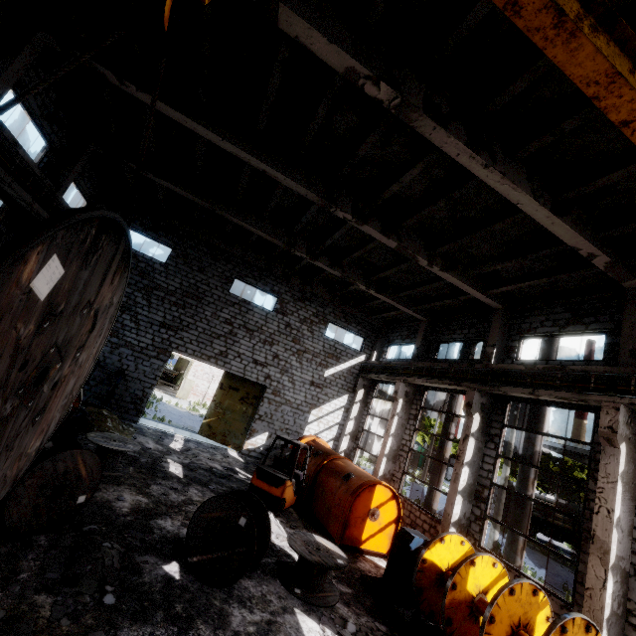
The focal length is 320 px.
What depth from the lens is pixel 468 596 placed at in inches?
265

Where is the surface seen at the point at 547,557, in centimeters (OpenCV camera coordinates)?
(1591, 1667, 2209)

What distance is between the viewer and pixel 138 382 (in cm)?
1603

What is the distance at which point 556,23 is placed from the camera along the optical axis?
3113 millimetres

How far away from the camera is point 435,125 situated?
266 inches

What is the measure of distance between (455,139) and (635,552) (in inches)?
409

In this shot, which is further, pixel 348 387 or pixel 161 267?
pixel 348 387

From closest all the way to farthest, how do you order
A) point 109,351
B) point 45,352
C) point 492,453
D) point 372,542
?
point 45,352 → point 372,542 → point 492,453 → point 109,351

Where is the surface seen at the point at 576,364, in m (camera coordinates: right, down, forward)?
(8.36, 1.49, 10.27)

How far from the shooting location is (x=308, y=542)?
25.8ft

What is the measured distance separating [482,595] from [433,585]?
1.09 metres

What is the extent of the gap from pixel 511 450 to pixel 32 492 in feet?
75.0

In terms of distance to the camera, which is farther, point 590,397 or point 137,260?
point 137,260

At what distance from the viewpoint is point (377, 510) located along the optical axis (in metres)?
10.7

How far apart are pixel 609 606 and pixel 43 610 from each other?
10.9 metres

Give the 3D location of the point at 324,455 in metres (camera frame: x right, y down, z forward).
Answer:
(0.28, 6.03, 13.94)

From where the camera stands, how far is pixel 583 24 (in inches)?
134

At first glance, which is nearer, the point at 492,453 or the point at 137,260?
the point at 492,453

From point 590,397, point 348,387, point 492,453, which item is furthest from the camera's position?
point 348,387

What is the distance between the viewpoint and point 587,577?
24.3 feet

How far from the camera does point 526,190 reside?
7582mm

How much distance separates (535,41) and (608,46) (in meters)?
1.03

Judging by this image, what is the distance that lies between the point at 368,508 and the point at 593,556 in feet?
19.0
